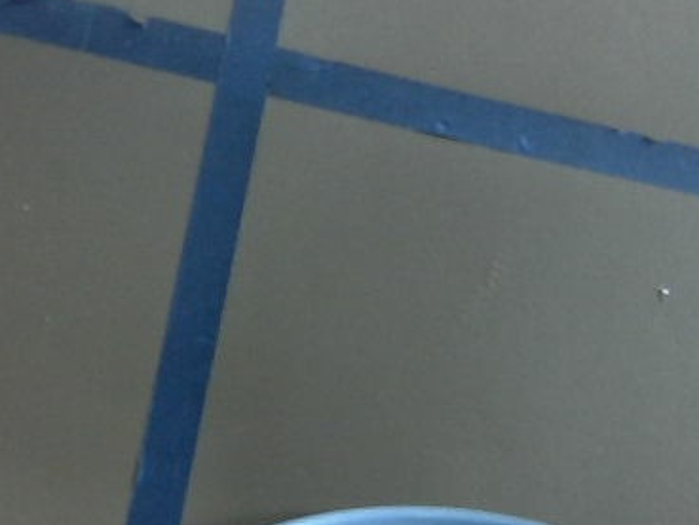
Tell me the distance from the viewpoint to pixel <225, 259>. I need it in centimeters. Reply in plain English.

Around 16.9 cm.

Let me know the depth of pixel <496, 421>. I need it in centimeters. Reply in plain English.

About 17.0 cm from the camera.

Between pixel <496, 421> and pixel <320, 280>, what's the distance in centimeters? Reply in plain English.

About 4.4 cm.

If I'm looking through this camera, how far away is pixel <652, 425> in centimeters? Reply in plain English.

About 17.3 cm from the camera.

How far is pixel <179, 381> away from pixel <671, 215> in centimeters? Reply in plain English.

Looks like 10.3 cm.

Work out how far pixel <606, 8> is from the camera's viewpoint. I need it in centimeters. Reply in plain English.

Roughly 18.2 cm from the viewpoint.

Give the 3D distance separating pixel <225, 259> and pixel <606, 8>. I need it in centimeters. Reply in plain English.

Around 9.3 cm, point to point.

